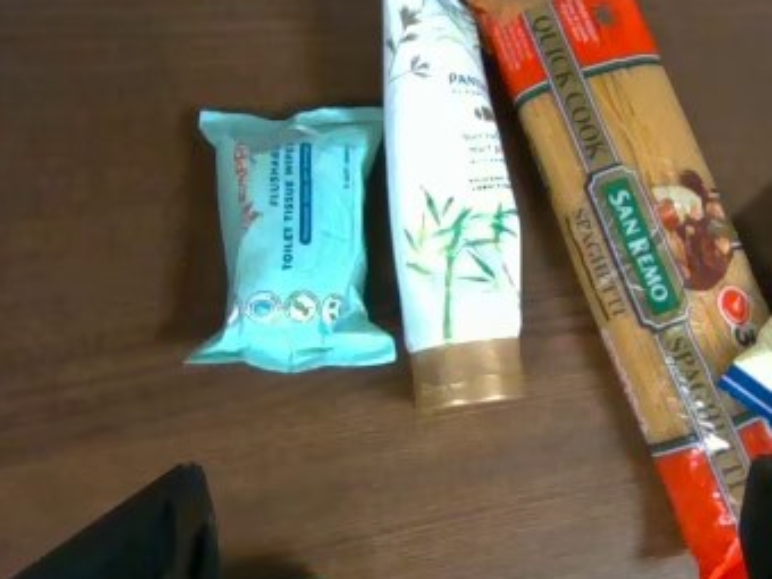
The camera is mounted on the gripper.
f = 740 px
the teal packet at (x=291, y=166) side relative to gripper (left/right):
Left
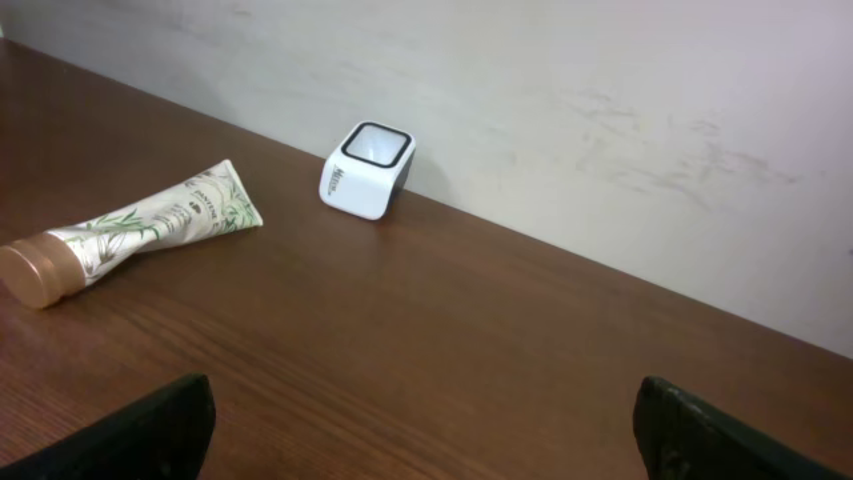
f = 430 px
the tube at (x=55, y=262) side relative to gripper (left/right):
Left
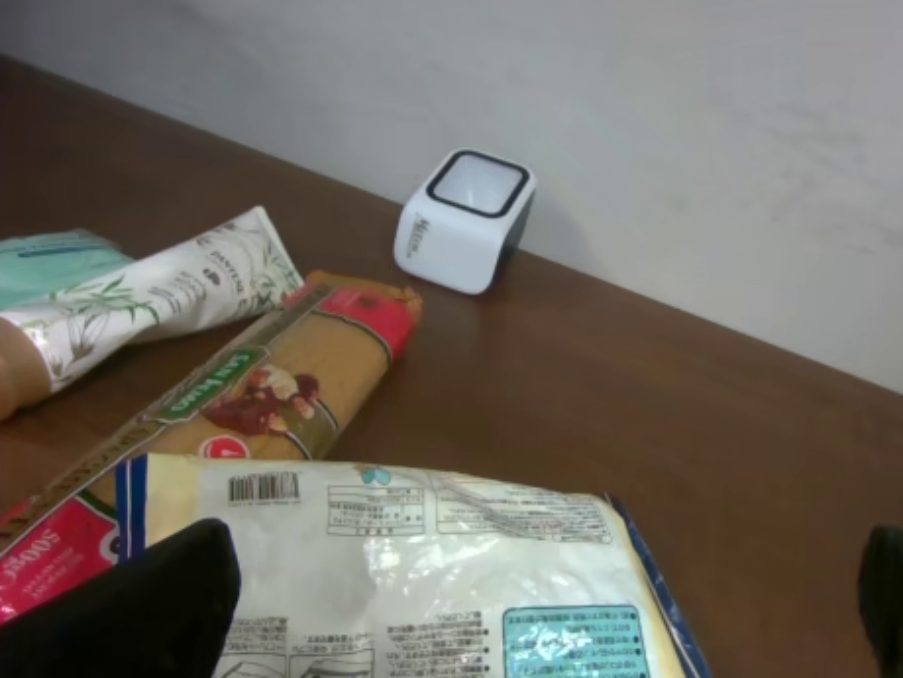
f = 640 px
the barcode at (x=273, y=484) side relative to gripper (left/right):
Left
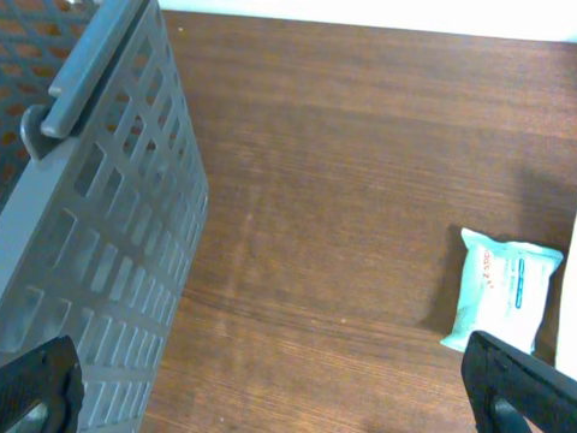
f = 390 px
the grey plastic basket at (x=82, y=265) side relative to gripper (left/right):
Left
